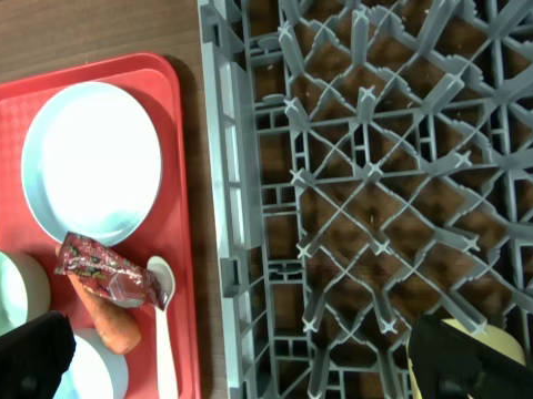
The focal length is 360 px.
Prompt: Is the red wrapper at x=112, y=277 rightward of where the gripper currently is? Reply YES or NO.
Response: NO

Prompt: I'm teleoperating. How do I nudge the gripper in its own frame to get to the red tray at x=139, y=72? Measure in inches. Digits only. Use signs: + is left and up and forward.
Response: (+4.4, +1.3, +13.6)

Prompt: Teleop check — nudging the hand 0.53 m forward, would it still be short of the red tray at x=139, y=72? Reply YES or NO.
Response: NO

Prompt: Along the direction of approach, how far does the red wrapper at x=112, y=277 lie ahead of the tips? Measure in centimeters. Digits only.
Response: 21.7

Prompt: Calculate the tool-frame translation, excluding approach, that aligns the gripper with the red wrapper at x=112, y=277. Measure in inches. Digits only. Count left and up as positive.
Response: (+4.9, -5.8)

